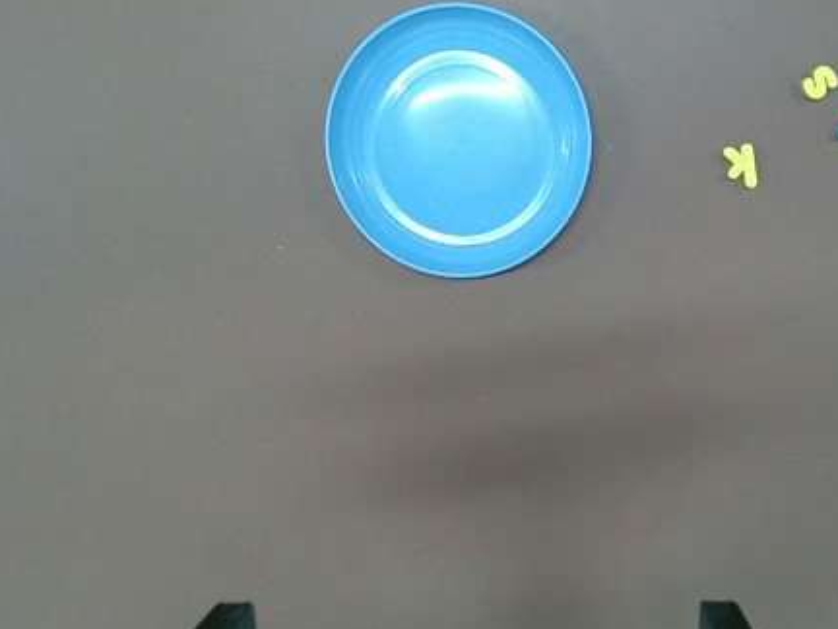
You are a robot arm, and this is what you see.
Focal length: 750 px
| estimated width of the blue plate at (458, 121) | 195 mm |
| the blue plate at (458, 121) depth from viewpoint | 567 mm |
